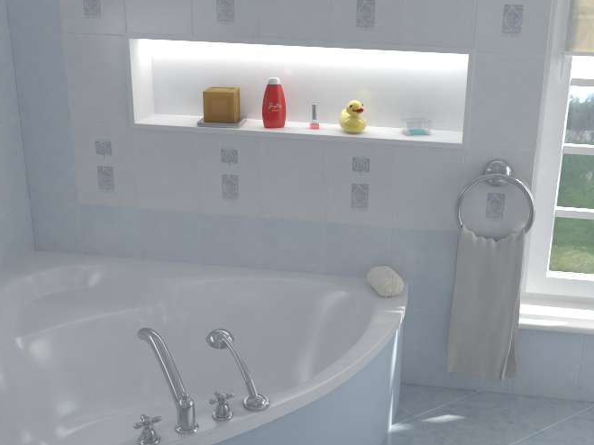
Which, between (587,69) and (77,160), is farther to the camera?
(77,160)

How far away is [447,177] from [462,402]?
2.92 ft

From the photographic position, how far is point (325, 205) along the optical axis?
10.0 ft

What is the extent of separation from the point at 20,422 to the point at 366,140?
1545 millimetres

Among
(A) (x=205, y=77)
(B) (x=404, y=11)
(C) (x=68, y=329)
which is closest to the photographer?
(B) (x=404, y=11)

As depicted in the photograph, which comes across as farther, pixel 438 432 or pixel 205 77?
pixel 205 77

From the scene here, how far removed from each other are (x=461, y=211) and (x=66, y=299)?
1549 millimetres

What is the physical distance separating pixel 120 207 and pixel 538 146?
1660mm

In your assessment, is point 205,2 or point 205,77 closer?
point 205,2

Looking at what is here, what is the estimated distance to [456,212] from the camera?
9.52ft

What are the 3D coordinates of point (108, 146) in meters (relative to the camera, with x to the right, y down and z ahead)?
(-0.73, -0.29, 3.17)

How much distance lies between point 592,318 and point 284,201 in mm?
1279

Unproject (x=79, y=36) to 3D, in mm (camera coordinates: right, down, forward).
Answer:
(-804, -691, 3058)

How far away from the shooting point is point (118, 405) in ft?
9.83

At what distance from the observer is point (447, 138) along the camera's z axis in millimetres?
2939

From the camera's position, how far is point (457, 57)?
296 centimetres

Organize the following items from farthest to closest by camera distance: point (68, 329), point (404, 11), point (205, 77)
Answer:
point (205, 77), point (68, 329), point (404, 11)

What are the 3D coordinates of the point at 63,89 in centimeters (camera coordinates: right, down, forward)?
(-89, -51, 314)

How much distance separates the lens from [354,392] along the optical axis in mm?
2526

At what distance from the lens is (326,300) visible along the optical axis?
10.1 ft

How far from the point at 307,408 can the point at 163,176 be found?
1.23 m

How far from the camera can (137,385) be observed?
3.04 m

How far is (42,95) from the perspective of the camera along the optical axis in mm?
3166
